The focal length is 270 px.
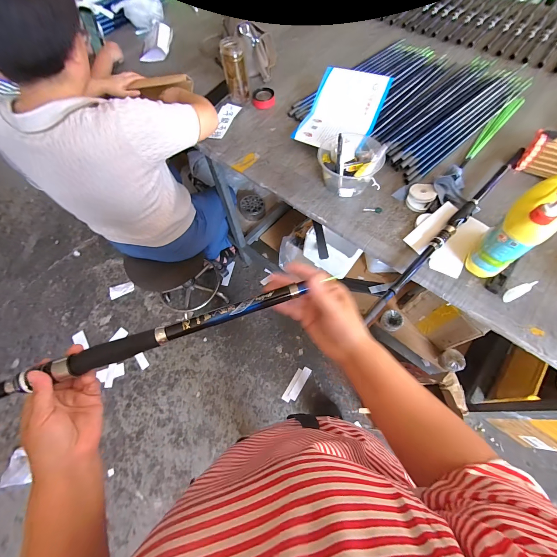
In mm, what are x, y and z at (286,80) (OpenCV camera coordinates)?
(28, -737, 1007)

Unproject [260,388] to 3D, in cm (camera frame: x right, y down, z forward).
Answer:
(-8.3, 52.6, 128.7)

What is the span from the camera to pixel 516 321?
0.570 meters

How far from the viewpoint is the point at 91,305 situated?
153.5 centimetres

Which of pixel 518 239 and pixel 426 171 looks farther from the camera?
pixel 426 171

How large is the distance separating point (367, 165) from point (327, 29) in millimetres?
892

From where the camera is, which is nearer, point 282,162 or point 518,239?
point 518,239

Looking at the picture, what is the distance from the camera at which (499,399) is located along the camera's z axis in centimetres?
99.3

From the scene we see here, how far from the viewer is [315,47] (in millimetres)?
1091

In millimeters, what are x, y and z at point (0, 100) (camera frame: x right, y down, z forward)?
(-600, -384, 584)

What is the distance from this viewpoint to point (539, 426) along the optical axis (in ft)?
3.158

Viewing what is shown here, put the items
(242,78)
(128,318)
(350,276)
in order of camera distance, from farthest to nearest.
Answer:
(128,318) → (350,276) → (242,78)

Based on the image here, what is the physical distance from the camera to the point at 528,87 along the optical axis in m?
0.921

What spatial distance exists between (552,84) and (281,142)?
0.961 m

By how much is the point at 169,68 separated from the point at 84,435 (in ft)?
4.447

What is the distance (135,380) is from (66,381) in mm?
1161

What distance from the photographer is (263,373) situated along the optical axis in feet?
4.345

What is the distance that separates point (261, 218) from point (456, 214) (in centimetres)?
104.1

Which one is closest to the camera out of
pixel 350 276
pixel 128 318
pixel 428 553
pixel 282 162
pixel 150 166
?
pixel 428 553

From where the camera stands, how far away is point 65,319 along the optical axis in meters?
1.492

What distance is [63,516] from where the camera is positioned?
27.3cm

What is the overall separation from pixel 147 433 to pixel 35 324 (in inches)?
35.88

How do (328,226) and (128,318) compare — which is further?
(128,318)
